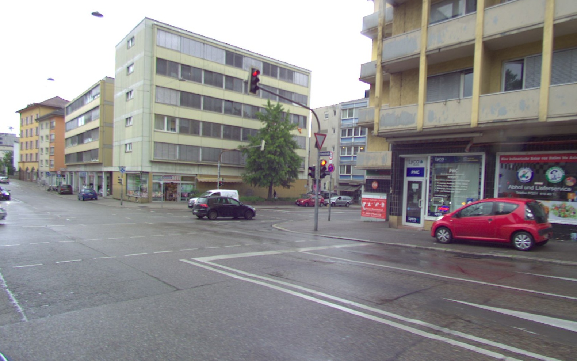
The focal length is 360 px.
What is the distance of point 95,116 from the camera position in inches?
2239

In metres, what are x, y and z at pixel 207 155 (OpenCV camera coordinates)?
(-9.70, -2.91, 44.50)

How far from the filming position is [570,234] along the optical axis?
38.1 feet

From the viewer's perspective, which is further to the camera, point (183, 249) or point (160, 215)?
point (160, 215)

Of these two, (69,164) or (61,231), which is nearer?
(61,231)

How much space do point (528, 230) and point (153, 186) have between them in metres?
38.2

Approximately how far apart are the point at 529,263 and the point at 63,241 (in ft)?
44.8

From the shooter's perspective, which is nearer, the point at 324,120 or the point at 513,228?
the point at 513,228

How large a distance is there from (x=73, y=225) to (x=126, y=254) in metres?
9.64

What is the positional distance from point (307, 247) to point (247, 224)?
1004cm

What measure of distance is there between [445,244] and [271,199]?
112 feet

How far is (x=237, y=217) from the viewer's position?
23506 mm

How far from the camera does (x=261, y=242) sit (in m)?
12.1

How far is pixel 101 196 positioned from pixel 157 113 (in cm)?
2295

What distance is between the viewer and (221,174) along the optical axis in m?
46.2

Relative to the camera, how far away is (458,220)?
11.3 meters

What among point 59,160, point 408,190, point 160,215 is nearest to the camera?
point 408,190

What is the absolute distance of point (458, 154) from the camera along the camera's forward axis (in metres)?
14.5

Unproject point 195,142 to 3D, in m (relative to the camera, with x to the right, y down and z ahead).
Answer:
(-10.84, -4.31, 43.43)

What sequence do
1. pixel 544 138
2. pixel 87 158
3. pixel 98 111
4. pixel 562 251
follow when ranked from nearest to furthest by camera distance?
pixel 562 251
pixel 544 138
pixel 98 111
pixel 87 158

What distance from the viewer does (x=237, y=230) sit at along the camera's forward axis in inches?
667

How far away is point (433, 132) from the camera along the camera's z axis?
14328 millimetres

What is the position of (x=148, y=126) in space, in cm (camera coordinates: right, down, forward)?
(-1518, -571, 4045)
